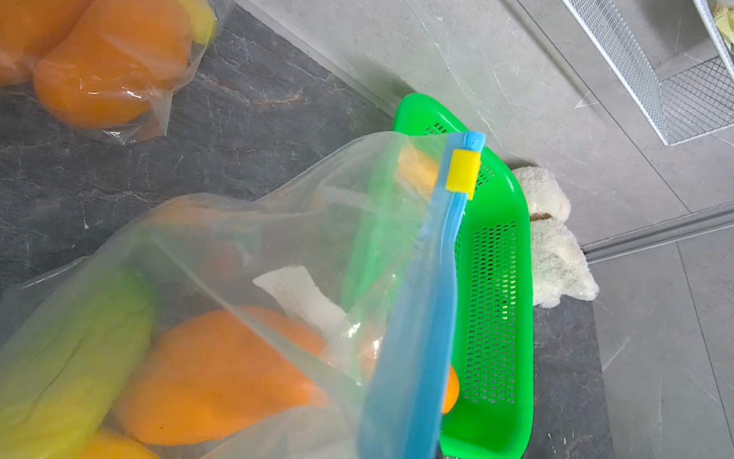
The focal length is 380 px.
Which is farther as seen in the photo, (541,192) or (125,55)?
(541,192)

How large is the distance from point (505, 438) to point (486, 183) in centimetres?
31.5

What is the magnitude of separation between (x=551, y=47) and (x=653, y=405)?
0.697 metres

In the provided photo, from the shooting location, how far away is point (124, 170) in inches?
13.51

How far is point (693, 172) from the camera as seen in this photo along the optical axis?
62.9 cm

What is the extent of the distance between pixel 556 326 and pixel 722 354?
0.317 meters

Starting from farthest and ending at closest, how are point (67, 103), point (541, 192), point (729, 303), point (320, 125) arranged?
point (729, 303) > point (541, 192) > point (320, 125) > point (67, 103)

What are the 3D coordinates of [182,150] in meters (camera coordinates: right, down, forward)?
(-0.172, -0.071, 0.376)

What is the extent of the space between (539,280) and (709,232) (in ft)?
1.628

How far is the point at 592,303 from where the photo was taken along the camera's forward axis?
2.841ft

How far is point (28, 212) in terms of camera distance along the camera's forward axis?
11.77 inches

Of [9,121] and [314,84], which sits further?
[314,84]

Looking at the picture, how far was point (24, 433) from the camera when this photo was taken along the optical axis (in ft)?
0.685

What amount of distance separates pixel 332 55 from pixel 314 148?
0.495 ft

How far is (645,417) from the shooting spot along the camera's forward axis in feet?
2.337

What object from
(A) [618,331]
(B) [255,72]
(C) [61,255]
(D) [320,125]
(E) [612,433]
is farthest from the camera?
(A) [618,331]

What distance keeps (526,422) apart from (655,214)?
620mm

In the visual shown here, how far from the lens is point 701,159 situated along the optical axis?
60.2 centimetres

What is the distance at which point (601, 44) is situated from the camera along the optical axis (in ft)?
1.126

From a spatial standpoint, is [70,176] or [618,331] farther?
[618,331]

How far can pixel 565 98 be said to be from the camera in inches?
21.38

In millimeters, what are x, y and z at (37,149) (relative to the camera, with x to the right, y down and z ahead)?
(-248, -57, 313)

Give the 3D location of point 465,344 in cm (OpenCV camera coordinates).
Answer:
(13.8, 14.7, 50.4)
